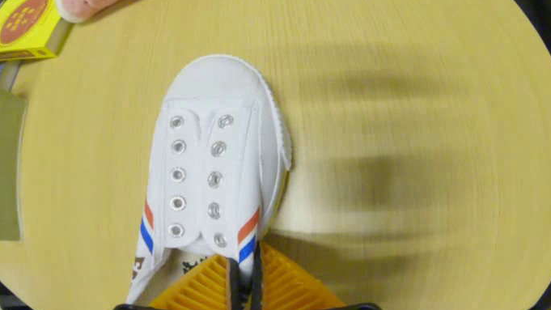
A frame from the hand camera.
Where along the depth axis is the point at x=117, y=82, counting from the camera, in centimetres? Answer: 22.0 cm
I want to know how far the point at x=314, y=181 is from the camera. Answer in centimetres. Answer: 17.5 cm
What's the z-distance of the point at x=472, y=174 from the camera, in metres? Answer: 0.155 m
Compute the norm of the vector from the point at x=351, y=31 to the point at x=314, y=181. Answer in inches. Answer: 5.5 in
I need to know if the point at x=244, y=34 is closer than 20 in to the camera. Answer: Yep
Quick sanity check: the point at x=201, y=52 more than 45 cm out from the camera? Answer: Nope
